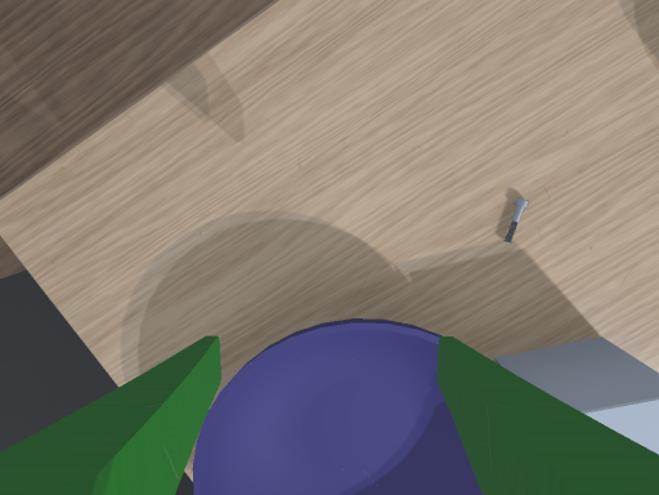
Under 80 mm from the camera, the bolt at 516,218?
no
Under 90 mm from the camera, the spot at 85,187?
no
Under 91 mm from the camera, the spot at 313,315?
no
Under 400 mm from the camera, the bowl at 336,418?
yes
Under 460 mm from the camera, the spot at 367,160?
yes
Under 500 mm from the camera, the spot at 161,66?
no
